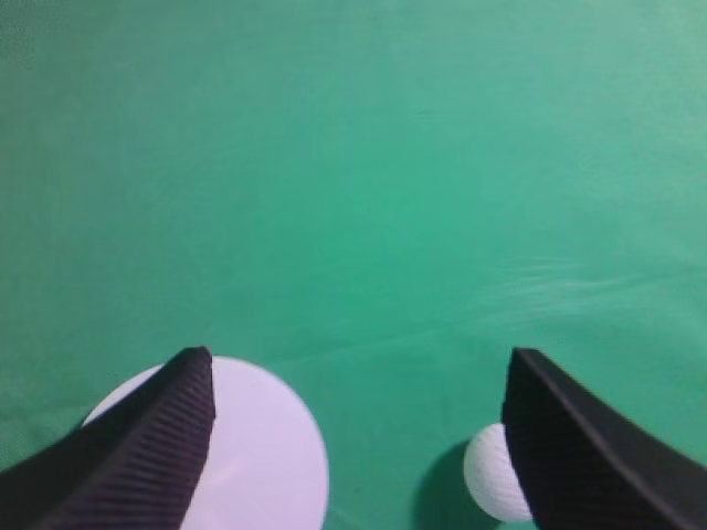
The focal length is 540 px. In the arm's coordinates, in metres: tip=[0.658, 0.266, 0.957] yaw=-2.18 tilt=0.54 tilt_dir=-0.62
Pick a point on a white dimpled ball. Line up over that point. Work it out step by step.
White dimpled ball: pixel (489, 475)
Where the gripper would land: (357, 363)
Offset right in the image ≈ 0.055 m
Offset up in the image ≈ -0.044 m
Image right, in the arm's axes = (cos(yaw), sin(yaw)) = (cos(-2.18), sin(-2.18)) = (-0.572, -0.820)
Image up, in the arm's axes = (-sin(yaw), cos(yaw)) = (0.820, -0.572)
Move = offset right × image right + offset up × image up = 0.055 × (-0.572, -0.820) + (-0.044) × (0.820, -0.572) = (-0.068, -0.020) m
New position = tip + move = (0.658, 0.266) + (-0.068, -0.020) = (0.590, 0.246) m
Length of the move = √((-0.068)² + (-0.020)²) = 0.071 m
Lined up already (within 0.02 m)? 0.071 ≥ 0.02, so no
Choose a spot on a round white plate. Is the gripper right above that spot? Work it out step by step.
Round white plate: pixel (263, 480)
Where the gripper would land: (357, 363)
Offset right in the image ≈ -0.043 m
Offset up in the image ≈ -0.053 m
Image right, in the arm's axes = (cos(yaw), sin(yaw)) = (cos(-2.18), sin(-2.18)) = (-0.572, -0.820)
Image up, in the arm's axes = (-sin(yaw), cos(yaw)) = (0.820, -0.572)
Move = offset right × image right + offset up × image up = -0.043 × (-0.572, -0.820) + (-0.053) × (0.820, -0.572) = (-0.019, 0.066) m
New position = tip + move = (0.658, 0.266) + (-0.019, 0.066) = (0.639, 0.332) m
Length of the move = √((-0.019)² + 0.066²) = 0.069 m
Lined up (within 0.02 m)? 0.069 ≥ 0.02, so no
